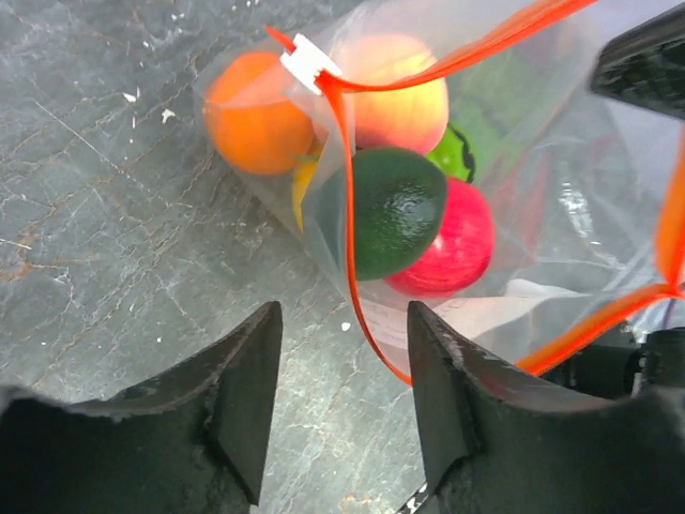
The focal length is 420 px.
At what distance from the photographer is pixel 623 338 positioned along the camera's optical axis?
1.547 ft

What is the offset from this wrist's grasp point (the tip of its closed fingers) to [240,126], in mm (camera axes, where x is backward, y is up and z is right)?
(-105, 98, -64)

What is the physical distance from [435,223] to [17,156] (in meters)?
0.250

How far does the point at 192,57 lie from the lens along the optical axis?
0.302 metres

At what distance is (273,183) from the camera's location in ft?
1.040

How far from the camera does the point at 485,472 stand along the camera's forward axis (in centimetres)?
6.6

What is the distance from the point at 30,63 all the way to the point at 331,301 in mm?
251

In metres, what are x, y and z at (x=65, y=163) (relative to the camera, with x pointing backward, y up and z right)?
(-0.259, 0.058, -0.178)

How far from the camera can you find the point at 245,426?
0.308 feet

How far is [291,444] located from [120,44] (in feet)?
0.998

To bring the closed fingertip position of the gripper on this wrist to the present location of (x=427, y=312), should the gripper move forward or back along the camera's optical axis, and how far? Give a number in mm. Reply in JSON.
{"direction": "back", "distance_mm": 19}

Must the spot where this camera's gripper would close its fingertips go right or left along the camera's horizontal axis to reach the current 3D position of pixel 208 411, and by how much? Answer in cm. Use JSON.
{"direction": "left", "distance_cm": 2.1}

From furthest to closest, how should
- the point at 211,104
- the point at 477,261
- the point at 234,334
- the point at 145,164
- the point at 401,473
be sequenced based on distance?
the point at 401,473, the point at 145,164, the point at 211,104, the point at 477,261, the point at 234,334

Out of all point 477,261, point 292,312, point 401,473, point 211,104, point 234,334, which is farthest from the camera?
point 401,473

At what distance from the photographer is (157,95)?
0.948ft

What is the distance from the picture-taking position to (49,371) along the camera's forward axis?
0.243 metres

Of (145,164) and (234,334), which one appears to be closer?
(234,334)

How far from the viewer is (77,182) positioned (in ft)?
0.856

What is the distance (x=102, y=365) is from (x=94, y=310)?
0.035 metres

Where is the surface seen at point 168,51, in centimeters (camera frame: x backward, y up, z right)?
(-29.5, 14.6, -12.9)

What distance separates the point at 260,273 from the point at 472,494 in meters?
0.249

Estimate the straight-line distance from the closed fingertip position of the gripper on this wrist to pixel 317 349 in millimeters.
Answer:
178

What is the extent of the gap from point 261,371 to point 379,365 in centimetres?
24.2

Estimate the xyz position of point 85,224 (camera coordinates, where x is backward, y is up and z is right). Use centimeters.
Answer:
(-26.0, 2.0, -16.6)

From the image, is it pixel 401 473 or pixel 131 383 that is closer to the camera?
pixel 131 383

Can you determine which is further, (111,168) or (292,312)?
(292,312)

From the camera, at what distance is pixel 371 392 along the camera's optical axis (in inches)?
13.18
